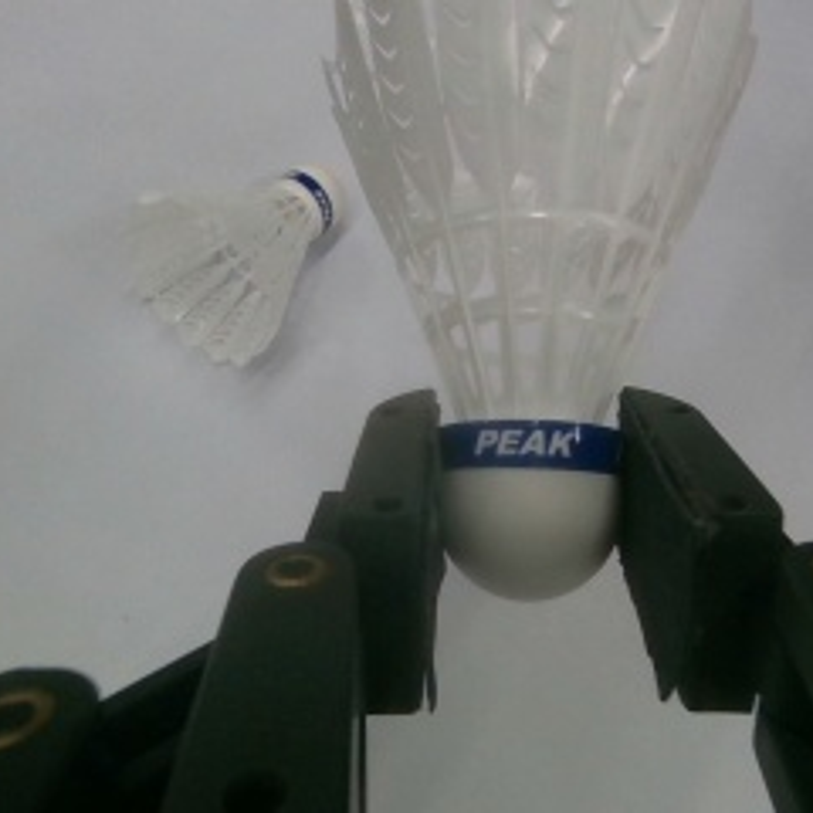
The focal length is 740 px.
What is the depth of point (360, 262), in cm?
29.4
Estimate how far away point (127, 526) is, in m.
0.243
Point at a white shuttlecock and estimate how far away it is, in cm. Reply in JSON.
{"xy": [225, 245], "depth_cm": 27.4}
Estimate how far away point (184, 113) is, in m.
0.293
